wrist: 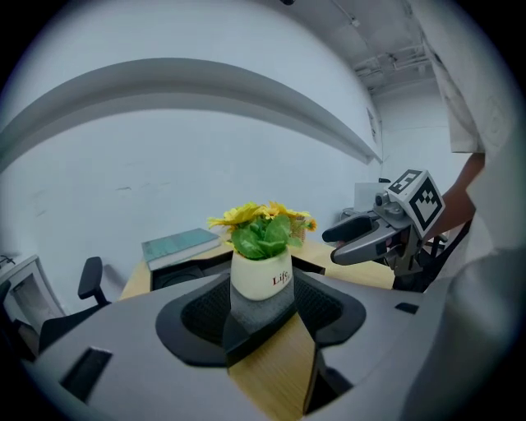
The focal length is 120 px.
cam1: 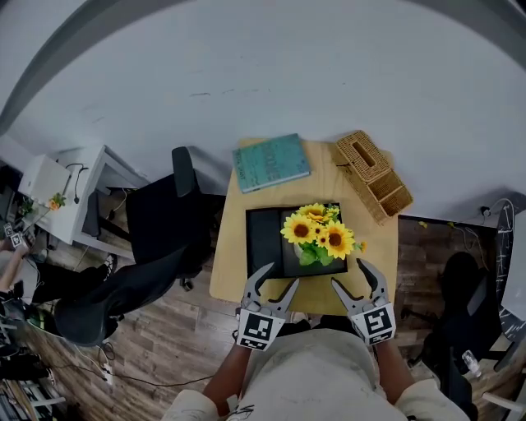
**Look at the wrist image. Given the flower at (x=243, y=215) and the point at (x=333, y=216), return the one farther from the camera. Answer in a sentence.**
That's the point at (x=333, y=216).

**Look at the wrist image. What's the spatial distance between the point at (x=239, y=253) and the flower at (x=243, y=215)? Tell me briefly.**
Roughly 6.0 cm.

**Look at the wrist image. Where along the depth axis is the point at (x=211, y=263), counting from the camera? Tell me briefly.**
Estimated at 28.3 cm.

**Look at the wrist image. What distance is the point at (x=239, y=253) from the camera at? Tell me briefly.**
Looks like 18.5 cm.

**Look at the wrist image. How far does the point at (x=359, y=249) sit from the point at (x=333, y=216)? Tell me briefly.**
Roughly 109.5 cm.

